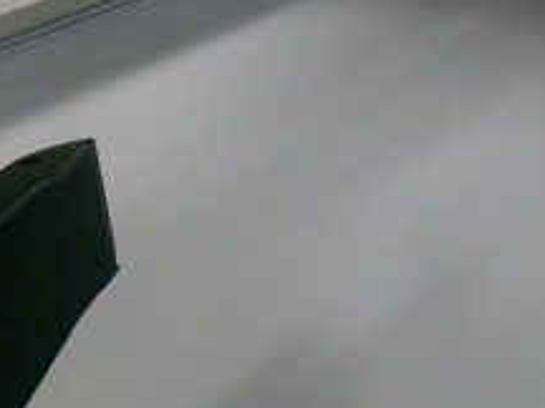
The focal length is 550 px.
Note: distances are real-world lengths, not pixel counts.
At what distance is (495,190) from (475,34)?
9.0 cm

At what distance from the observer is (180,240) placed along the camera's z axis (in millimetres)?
170

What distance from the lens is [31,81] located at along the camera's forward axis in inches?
8.51

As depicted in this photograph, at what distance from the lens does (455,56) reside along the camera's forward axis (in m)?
0.223

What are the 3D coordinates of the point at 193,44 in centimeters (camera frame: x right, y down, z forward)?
(-3.3, -6.7, 23.0)

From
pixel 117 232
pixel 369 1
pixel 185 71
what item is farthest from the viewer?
pixel 369 1

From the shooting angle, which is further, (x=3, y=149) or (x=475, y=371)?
(x=3, y=149)

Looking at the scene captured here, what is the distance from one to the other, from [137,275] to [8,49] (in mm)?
126

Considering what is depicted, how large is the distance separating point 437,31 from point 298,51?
0.064m

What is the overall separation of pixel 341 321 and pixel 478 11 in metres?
0.171

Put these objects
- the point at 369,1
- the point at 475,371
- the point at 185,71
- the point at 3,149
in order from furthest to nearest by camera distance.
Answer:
the point at 369,1
the point at 185,71
the point at 3,149
the point at 475,371

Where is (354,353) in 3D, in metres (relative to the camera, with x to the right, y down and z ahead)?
(0.022, 0.040, 0.146)

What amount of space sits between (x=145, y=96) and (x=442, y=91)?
115 millimetres

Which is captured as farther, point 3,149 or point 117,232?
point 3,149

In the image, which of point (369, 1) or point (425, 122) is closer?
point (425, 122)

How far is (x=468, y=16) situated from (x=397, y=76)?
0.192ft

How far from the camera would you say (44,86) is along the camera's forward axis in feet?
0.705

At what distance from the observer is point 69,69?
0.725 feet

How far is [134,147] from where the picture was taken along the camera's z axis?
0.637 ft

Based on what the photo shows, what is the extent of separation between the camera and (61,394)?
143mm

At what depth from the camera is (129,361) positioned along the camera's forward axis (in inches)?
5.80

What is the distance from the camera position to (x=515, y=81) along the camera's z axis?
212 mm

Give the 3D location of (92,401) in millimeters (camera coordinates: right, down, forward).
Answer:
(-44, 48, 141)
